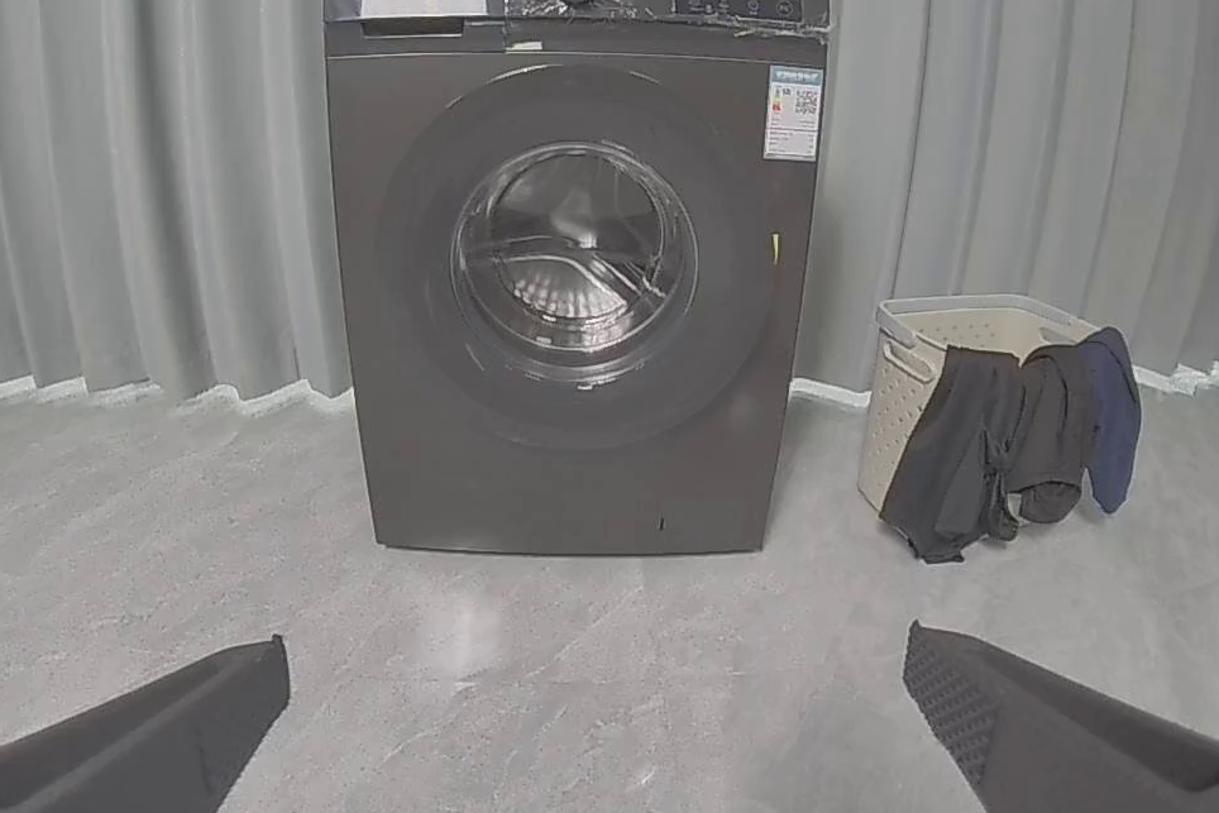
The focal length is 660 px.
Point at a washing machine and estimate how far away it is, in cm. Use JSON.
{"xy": [570, 133], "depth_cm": 74.2}
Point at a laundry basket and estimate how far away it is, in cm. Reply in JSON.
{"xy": [992, 321], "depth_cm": 113.0}
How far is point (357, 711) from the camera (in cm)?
69.8
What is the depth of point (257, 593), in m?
0.87
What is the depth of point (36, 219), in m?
1.26
